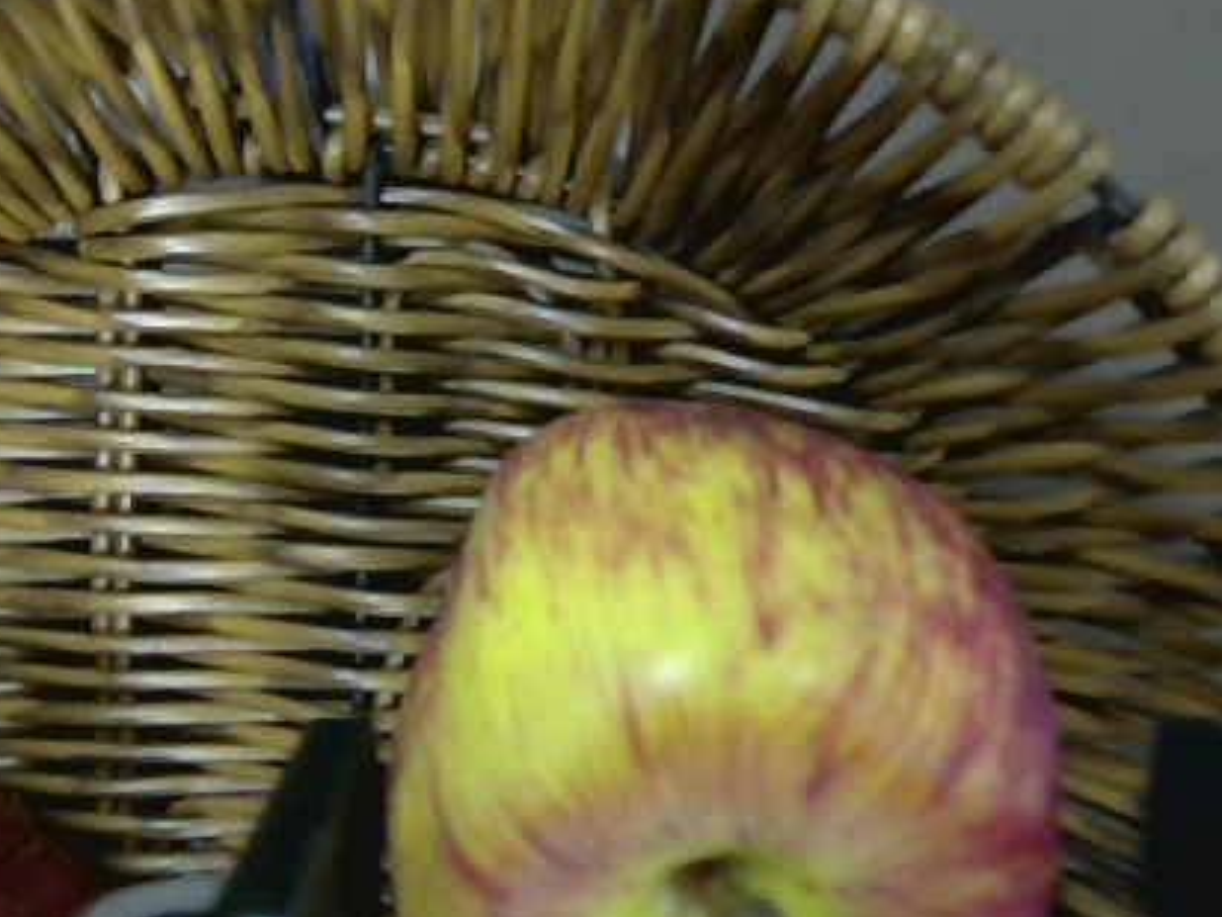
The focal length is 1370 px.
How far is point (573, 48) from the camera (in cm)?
15.8
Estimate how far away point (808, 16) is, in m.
0.15
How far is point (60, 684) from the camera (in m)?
0.18
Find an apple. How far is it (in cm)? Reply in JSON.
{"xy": [725, 749], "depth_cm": 11.1}
